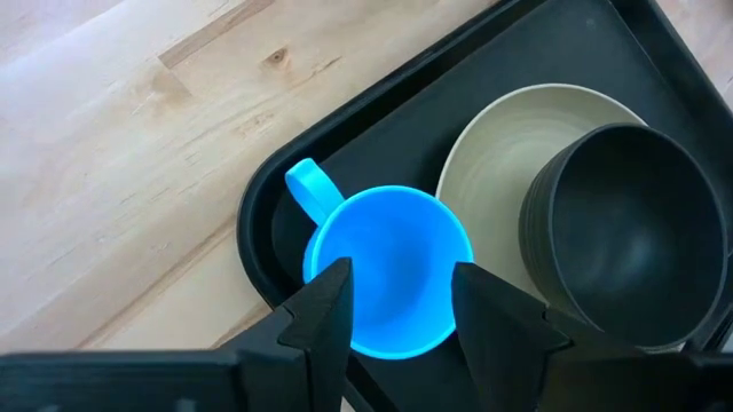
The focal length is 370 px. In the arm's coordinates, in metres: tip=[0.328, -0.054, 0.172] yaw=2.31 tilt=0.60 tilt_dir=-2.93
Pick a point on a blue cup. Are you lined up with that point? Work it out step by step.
Blue cup: pixel (391, 228)
Where the gripper would land if it went straight down: (306, 273)
Error right in the picture ≈ 0.050 m
Error up in the picture ≈ 0.030 m
Picture right, in the arm's axes = (cos(yaw), sin(yaw)) = (cos(2.31), sin(2.31)) = (-0.674, 0.739)
Picture up, in the arm's axes = (-sin(yaw), cos(yaw)) = (-0.739, -0.674)
Move = error right × picture right + error up × picture up = 0.050 × (-0.674, 0.739) + 0.030 × (-0.739, -0.674) = (-0.056, 0.017) m
Target = tip + move = (0.328, -0.054) + (-0.056, 0.017) = (0.272, -0.037) m
Distance to move = √((-0.056)² + 0.017²) = 0.059 m
Lined up (within 0.02 m)? 0.059 ≥ 0.02, so no
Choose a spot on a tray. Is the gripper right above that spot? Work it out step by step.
Tray: pixel (601, 45)
Where the gripper would land if it went straight down: (306, 273)
Error right in the picture ≈ 0.293 m
Error up in the picture ≈ 0.229 m
Picture right, in the arm's axes = (cos(yaw), sin(yaw)) = (cos(2.31), sin(2.31)) = (-0.674, 0.739)
Picture up, in the arm's axes = (-sin(yaw), cos(yaw)) = (-0.739, -0.674)
Move = error right × picture right + error up × picture up = 0.293 × (-0.674, 0.739) + 0.229 × (-0.739, -0.674) = (-0.367, 0.062) m
Target = tip + move = (0.328, -0.054) + (-0.367, 0.062) = (-0.039, 0.008) m
Distance to move = √((-0.367)² + 0.062²) = 0.372 m
Lined up (within 0.02 m)? 0.372 ≥ 0.02, so no
